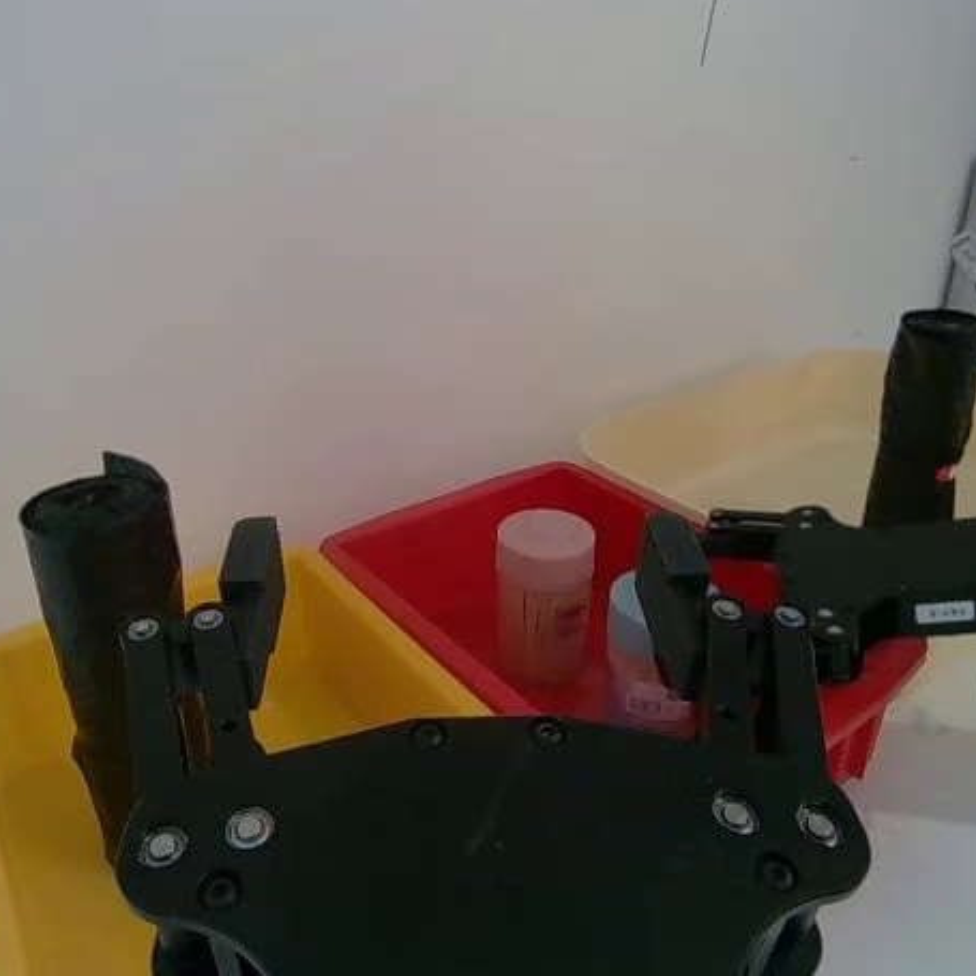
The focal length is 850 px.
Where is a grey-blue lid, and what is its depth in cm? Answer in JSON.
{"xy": [618, 623], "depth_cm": 36.7}
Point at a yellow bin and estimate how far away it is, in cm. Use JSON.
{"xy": [348, 674], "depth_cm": 41.8}
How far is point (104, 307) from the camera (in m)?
0.43
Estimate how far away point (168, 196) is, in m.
0.43
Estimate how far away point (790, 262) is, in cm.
73.1
